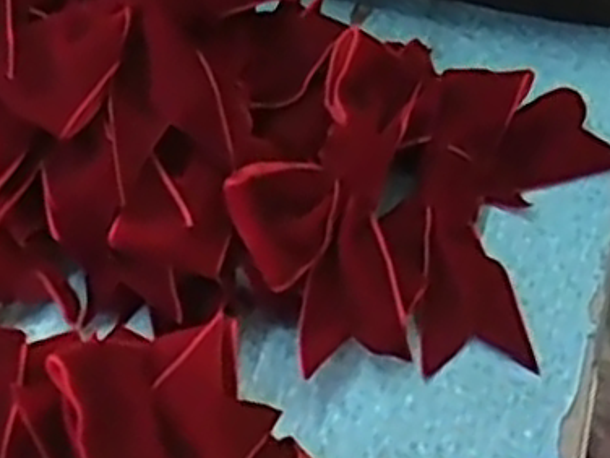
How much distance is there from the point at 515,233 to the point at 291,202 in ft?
0.32

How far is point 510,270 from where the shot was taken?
1.277 ft

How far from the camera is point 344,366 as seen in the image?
14.48 inches

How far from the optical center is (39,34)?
0.35 m

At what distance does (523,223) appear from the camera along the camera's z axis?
40.0 centimetres

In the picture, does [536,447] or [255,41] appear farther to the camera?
[255,41]

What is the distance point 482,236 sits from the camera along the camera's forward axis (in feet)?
1.29

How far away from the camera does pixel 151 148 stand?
0.34 meters

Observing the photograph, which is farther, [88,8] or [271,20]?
[271,20]

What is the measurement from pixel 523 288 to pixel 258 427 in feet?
0.39

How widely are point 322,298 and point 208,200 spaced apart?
0.175 feet

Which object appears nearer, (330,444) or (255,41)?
(330,444)

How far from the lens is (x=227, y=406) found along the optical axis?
32.9cm

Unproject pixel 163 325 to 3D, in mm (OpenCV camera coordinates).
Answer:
(-50, 34, 365)

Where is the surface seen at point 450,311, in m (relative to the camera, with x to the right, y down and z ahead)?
(0.053, 0.029, 0.375)

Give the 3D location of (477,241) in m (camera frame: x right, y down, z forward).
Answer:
(0.065, 0.004, 0.386)

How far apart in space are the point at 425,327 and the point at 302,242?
5.8 cm

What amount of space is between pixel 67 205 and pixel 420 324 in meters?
0.13

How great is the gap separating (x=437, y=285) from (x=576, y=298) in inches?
2.10

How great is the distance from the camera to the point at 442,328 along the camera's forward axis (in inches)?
14.66

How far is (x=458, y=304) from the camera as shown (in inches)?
14.79
